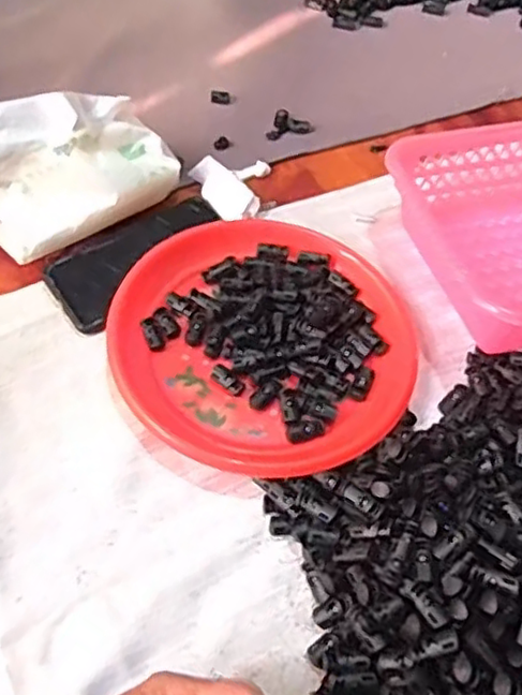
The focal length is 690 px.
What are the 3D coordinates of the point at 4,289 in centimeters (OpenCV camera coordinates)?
(-21.1, -4.8, 56.0)

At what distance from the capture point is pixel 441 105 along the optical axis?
74.8 cm

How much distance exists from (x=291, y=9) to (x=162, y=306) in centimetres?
47.0

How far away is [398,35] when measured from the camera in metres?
0.802

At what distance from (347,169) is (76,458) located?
37.8 centimetres

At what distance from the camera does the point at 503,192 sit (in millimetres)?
643

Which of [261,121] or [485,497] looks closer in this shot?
[485,497]

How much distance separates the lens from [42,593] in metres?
0.430

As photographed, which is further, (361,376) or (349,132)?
(349,132)

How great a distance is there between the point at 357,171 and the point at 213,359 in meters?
0.267

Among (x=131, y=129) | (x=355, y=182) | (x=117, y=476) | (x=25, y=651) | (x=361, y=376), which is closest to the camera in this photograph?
(x=25, y=651)

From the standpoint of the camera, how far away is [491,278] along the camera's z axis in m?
0.592

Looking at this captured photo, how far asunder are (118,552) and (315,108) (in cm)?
49.0

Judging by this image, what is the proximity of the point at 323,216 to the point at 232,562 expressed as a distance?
326 mm

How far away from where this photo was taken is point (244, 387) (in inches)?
20.15

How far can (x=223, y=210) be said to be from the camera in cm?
60.8

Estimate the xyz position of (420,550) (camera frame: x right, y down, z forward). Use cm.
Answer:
(9.4, 12.0, 42.1)

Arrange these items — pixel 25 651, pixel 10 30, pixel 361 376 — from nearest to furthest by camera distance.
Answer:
pixel 25 651 < pixel 361 376 < pixel 10 30

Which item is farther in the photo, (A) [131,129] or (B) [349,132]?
(B) [349,132]

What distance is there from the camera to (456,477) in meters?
0.456

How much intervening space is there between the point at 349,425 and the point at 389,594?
127 millimetres

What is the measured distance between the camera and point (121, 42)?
769mm

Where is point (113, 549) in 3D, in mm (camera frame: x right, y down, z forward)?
(-96, 131, 450)
